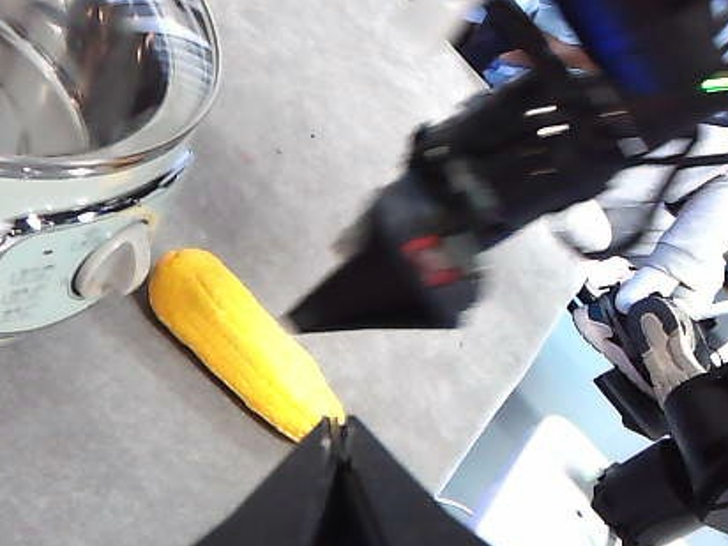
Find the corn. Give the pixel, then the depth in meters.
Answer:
[239, 341], 0.420 meters

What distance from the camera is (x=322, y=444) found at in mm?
116

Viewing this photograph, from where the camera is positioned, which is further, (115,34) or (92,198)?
(115,34)

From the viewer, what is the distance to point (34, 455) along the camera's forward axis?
0.35 m

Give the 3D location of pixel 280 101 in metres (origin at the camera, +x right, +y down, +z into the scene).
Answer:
(-0.068, -0.139, 0.651)

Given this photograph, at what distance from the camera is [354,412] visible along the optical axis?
0.49m

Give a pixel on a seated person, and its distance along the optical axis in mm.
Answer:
(679, 262), 1717 mm

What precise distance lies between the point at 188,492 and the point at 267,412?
0.204ft

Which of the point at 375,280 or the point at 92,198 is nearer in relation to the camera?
the point at 92,198

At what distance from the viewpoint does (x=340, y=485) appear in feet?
0.35

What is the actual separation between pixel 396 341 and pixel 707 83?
0.994 ft

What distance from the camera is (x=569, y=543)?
53.9cm

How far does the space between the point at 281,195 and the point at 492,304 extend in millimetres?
204

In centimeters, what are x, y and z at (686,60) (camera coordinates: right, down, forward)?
(11.4, -7.5, 29.1)

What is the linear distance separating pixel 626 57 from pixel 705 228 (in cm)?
153.3

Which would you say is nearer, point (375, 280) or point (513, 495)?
point (375, 280)

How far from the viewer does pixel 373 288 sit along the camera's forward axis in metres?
0.35

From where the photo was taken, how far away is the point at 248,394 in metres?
0.42

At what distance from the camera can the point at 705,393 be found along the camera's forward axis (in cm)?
53.2
